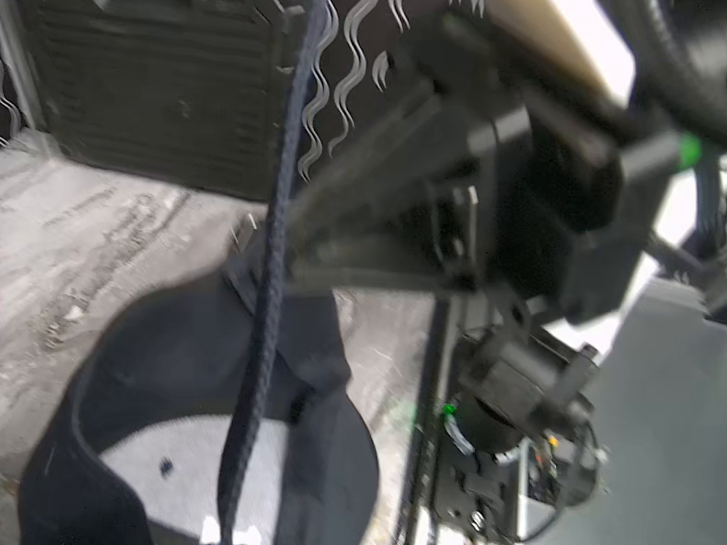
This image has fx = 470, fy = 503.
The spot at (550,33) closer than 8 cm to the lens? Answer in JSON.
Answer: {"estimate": false}
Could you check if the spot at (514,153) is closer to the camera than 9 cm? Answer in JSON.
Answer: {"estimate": false}
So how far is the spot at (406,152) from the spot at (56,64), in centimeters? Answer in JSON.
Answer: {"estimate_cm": 60.8}
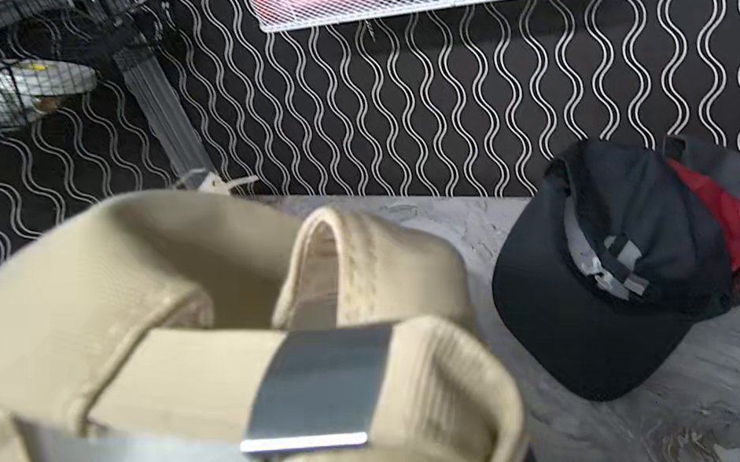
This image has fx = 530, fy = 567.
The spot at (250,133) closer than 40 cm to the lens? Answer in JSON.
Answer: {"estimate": false}
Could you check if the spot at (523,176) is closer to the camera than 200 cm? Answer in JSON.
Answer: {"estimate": true}
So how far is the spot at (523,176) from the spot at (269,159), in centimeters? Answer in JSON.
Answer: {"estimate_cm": 46.1}
